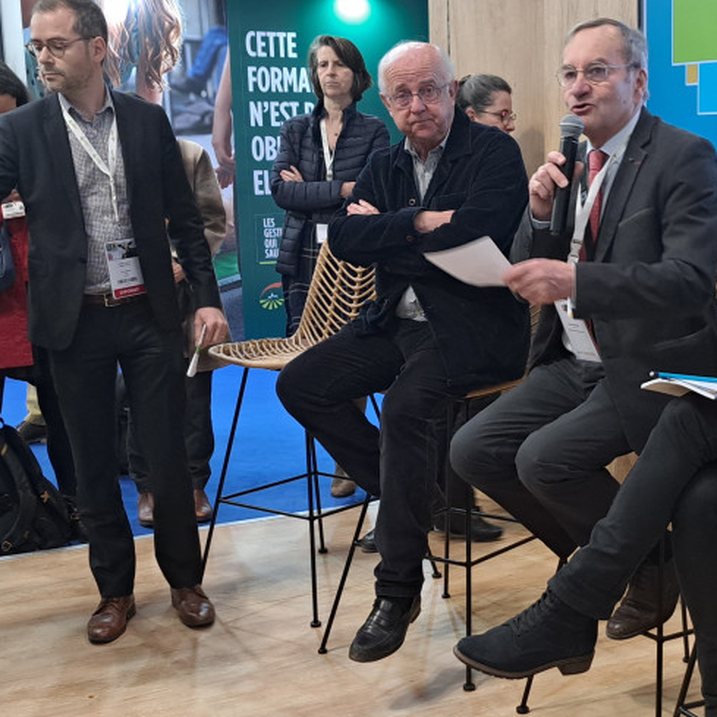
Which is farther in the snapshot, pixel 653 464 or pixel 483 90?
pixel 483 90

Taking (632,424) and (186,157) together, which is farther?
(186,157)

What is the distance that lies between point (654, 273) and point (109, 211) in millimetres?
1650

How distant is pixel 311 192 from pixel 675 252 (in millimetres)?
2532

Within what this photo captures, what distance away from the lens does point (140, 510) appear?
16.4ft

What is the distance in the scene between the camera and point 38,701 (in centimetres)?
335

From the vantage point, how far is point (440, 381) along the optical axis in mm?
3382

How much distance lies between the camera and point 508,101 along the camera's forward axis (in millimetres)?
4794

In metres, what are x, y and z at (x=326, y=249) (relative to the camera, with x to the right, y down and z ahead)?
(-0.10, -0.34, 4.27)

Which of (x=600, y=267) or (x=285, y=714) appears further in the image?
(x=285, y=714)

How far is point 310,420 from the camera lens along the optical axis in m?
3.70

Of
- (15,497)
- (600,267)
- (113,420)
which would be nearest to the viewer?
(600,267)

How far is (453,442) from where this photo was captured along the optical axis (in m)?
3.21

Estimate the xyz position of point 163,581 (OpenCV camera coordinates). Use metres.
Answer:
(-0.61, 0.71, 4.29)

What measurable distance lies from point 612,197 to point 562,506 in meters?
0.70

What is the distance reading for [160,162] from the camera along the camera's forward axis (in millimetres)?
3772

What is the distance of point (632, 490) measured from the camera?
2269 millimetres

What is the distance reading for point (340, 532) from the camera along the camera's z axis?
4694 millimetres

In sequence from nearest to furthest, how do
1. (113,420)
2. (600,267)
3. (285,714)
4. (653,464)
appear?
1. (653,464)
2. (600,267)
3. (285,714)
4. (113,420)

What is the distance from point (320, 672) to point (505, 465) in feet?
2.59

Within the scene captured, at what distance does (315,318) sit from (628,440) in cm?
157

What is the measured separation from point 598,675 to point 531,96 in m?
2.52

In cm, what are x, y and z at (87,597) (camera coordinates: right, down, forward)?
(-82, 73, 414)
